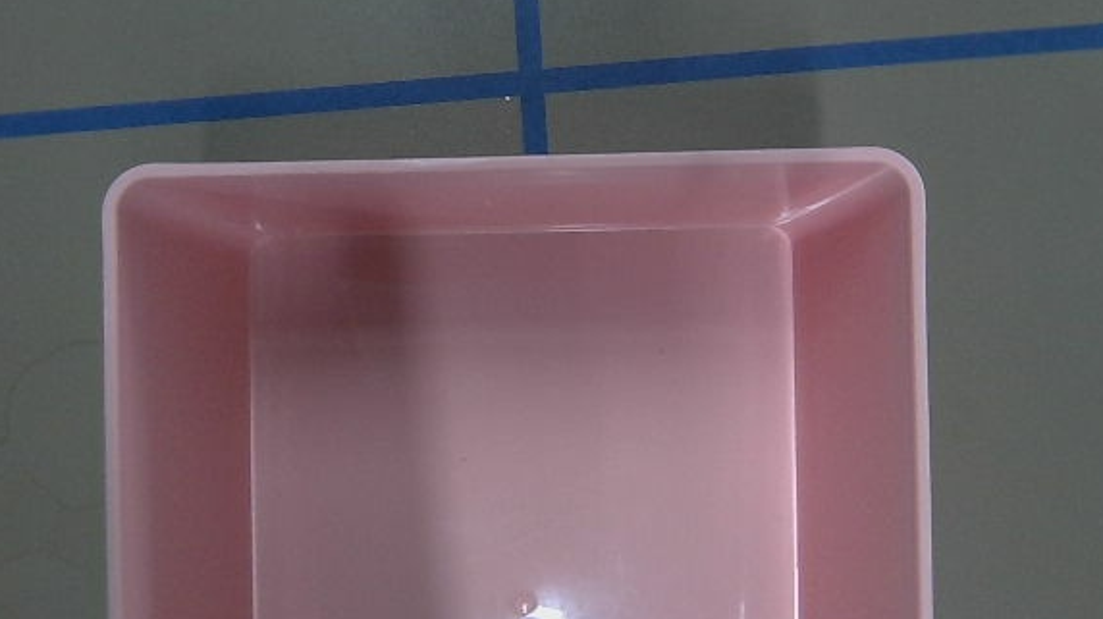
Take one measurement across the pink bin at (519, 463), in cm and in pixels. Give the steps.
Real size ≈ 24.5 cm
Edge pixels: (108, 484), (925, 468)
Size in the image = √((925 - 108)² + (484 - 468)²) = 817 px
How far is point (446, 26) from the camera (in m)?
0.371
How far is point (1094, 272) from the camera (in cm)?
36.1
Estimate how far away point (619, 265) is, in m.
0.364
